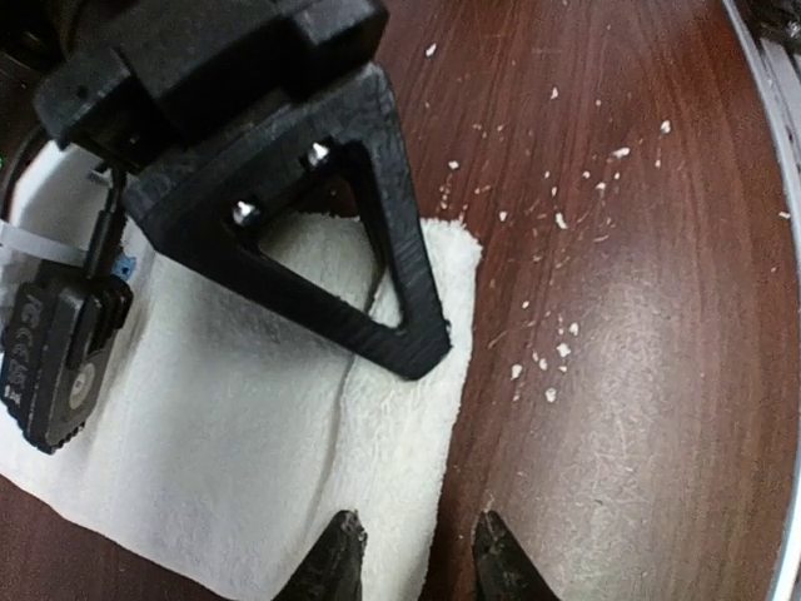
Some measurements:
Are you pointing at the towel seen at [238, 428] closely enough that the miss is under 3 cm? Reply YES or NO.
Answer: NO
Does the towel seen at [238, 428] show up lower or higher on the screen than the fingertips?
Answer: In the frame, the towel seen at [238, 428] appears higher than the fingertips.
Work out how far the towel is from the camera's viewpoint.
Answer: Close to 12.6 cm.
